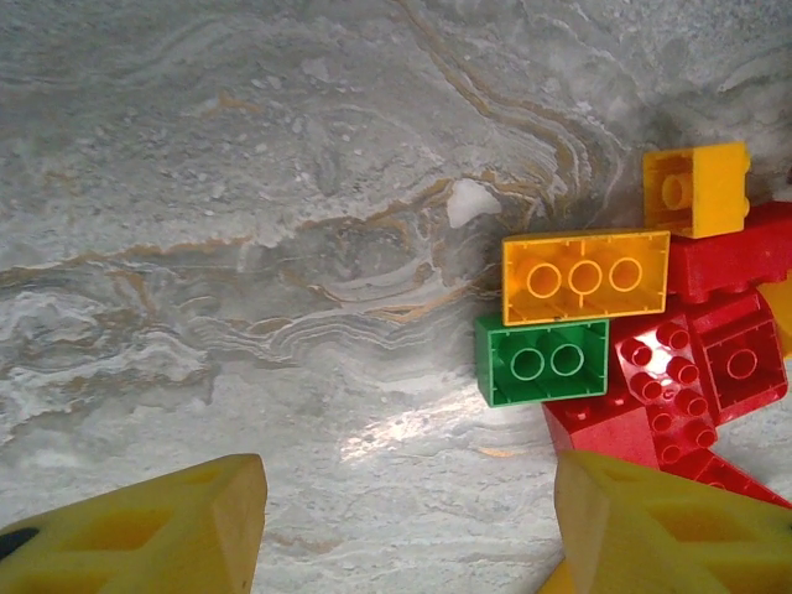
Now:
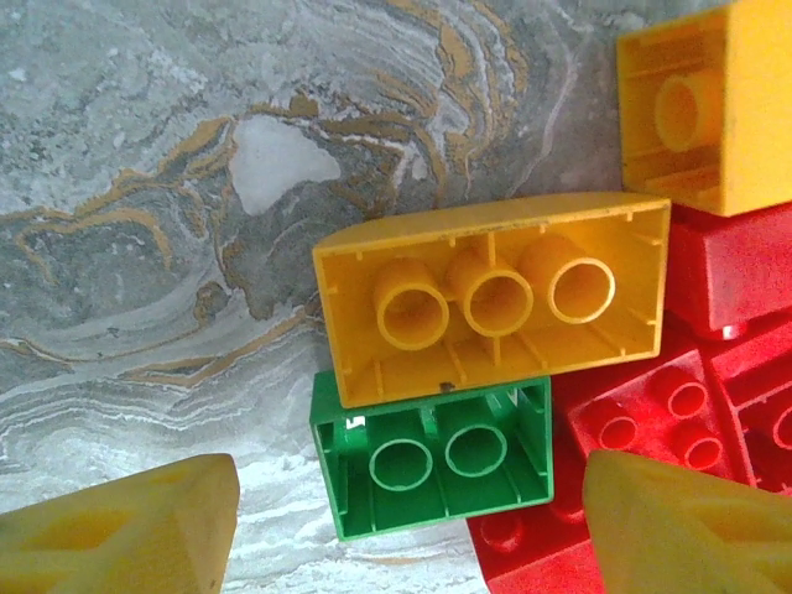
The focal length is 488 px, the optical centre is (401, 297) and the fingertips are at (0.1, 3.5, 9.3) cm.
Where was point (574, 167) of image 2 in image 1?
[619, 216]
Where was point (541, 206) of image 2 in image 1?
[605, 231]
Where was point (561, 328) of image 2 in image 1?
[614, 293]
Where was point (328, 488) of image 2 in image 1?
[488, 374]
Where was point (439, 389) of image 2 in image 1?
[553, 319]
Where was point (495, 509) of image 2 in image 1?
[574, 396]
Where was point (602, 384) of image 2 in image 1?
[633, 329]
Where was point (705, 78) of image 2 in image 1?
[686, 177]
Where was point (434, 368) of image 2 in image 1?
[550, 309]
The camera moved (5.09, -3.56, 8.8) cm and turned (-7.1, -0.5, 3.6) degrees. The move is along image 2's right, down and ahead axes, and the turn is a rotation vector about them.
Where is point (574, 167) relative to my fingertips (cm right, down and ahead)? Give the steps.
Match in image 1: (619, 216)
Lens distortion: small
With the camera's turn undone = (619, 216) rotated by (7.1, 0.5, -3.6) degrees = (623, 137)
Parallax in x = 623 − 574 = 49 px
Pixels from centre = 623 − 401 = 222 px
Depth = (focal length × move right − pixels from centre × move ahead) ÷ parallax = (488 × 5.09 − 222 × 8.8) ÷ 49 = (2483.92 − 1953.6) ÷ 49 = 530.32 ÷ 49 = 10.8 cm
Right of the camera = (x − centre x) × depth ÷ focal length = (574 − 401) × 10.8 ÷ 488 = 3.8 cm
Down from the camera = (y − centre y) × depth ÷ focal length = (167 − 297) × 10.8 ÷ 488 = -2.9 cm
From the fingertips = (right, down, depth) − fingertips = (3.8, -2.9, 10.8) − (0.1, 3.5, 9.3) = (3.7, -6.4, 1.5) cm
Between the fingers? no
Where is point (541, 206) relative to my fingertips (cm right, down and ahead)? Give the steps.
Match in image 1: (605, 231)
Lens distortion: small
With the camera's turn undone = (605, 231) rotated by (7.1, 0.5, -3.6) degrees = (609, 154)
Parallax in x = 609 − 541 = 68 px
Pixels from centre = 609 − 401 = 208 px
Depth = (focal length × move right − pixels from centre × move ahead) ÷ parallax = (488 × 5.09 − 208 × 8.8) ÷ 68 = (2483.92 − 1830.4) ÷ 68 = 653.52 ÷ 68 = 9.6 cm
Right of the camera = (x − centre x) × depth ÷ focal length = (541 − 401) × 9.6 ÷ 488 = 2.8 cm
Down from the camera = (y − centre y) × depth ÷ focal length = (206 − 297) × 9.6 ÷ 488 = -1.8 cm
From the fingertips = (right, down, depth) − fingertips = (2.8, -1.8, 9.6) − (0.1, 3.5, 9.3) = (2.7, -5.3, 0.3) cm
Between the fingers? no
